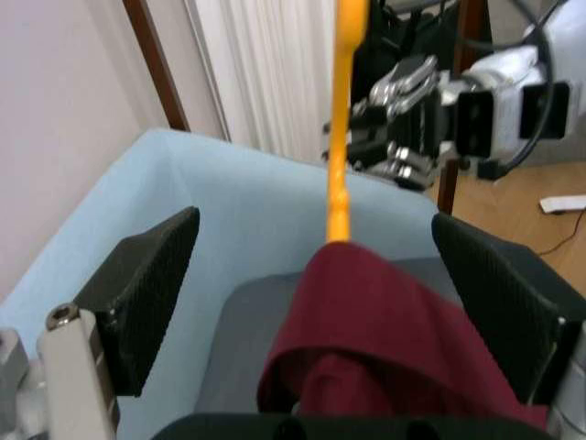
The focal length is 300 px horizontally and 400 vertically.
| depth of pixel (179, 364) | 648 mm. |
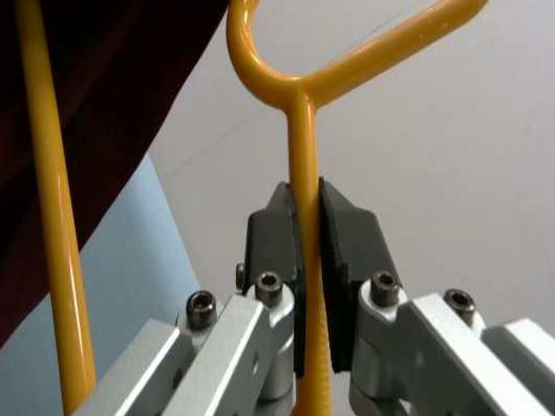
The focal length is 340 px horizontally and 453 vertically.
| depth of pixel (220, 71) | 741 mm. |
